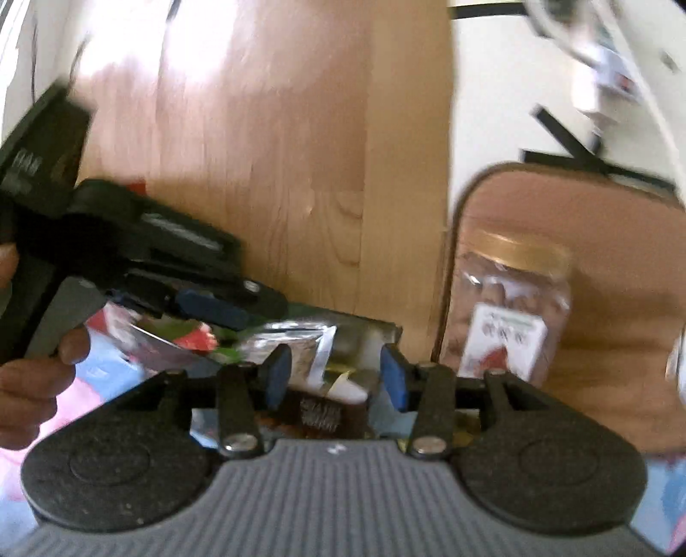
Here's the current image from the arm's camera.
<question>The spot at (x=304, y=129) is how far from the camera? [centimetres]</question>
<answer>31.9 centimetres</answer>
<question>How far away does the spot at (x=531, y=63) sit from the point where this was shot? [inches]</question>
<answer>8.9 inches</answer>
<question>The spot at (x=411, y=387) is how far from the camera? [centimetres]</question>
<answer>9.2 centimetres</answer>
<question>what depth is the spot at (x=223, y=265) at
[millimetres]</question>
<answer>137 millimetres</answer>
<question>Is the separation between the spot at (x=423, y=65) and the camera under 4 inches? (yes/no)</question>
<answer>no</answer>
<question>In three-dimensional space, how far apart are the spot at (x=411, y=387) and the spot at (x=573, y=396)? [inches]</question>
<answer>11.3 inches</answer>
